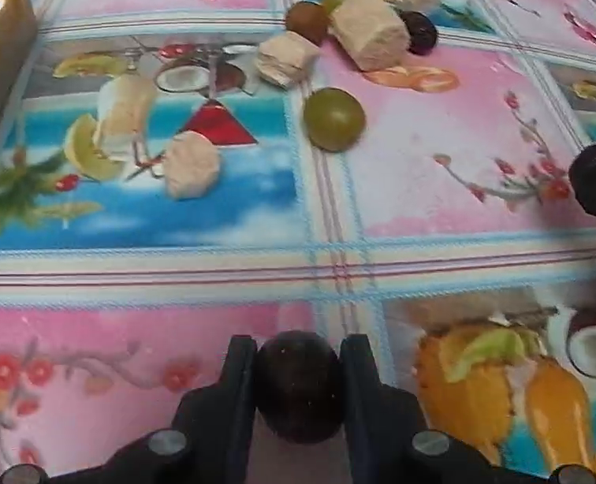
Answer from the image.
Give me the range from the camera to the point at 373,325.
154 mm
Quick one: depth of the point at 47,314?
140 mm
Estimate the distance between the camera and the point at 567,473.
63 mm
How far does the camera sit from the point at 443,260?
171 mm
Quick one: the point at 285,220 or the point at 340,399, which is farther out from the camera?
the point at 285,220
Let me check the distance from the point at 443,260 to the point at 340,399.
82 mm
